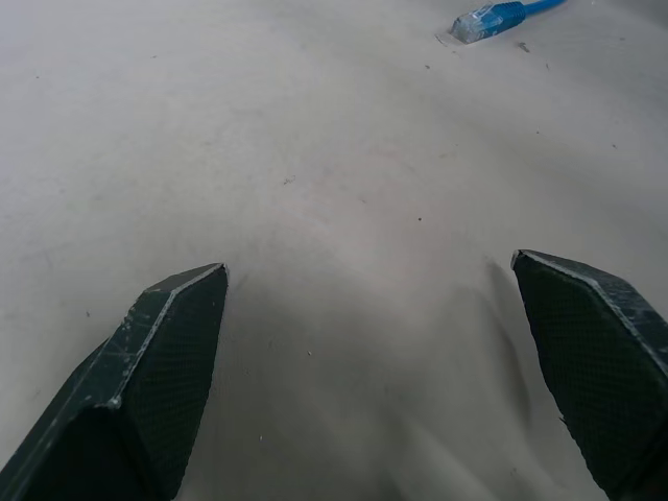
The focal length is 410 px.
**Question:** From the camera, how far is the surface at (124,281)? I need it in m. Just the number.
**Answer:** 0.104

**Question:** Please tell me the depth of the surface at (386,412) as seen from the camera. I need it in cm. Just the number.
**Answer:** 9.1

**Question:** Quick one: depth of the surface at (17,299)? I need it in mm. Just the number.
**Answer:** 100

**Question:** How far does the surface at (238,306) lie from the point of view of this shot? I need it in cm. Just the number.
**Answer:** 10.3

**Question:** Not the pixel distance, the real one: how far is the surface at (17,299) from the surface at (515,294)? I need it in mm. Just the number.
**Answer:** 126

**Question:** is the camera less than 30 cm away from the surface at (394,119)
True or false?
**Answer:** true

